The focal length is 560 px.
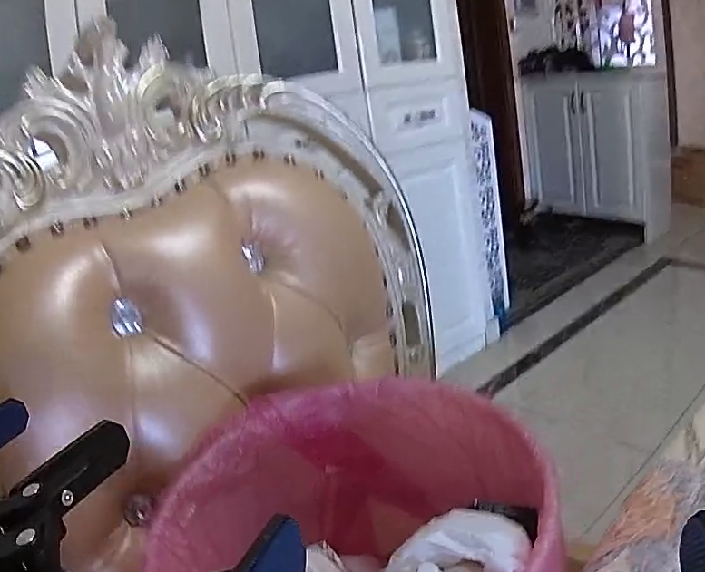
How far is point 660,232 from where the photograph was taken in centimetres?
294.9

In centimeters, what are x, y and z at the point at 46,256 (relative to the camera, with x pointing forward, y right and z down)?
(35.6, -21.9, -2.9)

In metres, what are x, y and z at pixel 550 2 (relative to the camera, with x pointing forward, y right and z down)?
(3.104, 1.123, -1.867)

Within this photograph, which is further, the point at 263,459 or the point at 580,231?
the point at 580,231

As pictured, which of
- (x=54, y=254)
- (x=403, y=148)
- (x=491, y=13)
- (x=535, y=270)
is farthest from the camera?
(x=491, y=13)

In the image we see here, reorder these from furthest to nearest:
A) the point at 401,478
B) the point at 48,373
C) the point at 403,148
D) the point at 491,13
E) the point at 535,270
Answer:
the point at 491,13 > the point at 535,270 > the point at 403,148 > the point at 401,478 > the point at 48,373

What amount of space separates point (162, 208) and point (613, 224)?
3.175 metres

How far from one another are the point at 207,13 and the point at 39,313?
1.164 m

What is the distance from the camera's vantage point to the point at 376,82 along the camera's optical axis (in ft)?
5.216

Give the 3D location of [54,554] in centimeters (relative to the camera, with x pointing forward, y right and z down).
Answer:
(13.5, -9.3, 7.1)

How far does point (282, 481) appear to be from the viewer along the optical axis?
1.249 ft

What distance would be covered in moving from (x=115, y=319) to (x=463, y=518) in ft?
0.870

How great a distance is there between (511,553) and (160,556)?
194mm

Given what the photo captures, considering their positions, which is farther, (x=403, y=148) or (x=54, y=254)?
(x=403, y=148)

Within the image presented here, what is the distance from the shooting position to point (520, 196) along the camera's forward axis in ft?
10.663

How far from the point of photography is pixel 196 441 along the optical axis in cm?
37.0

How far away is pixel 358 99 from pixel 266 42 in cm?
33.5

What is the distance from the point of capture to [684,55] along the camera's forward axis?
3324 mm

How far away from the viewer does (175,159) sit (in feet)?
1.527

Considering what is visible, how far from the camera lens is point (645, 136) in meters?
2.695

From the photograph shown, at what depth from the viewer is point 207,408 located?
383 millimetres

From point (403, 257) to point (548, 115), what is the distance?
9.411 ft

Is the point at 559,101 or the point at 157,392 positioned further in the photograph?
the point at 559,101
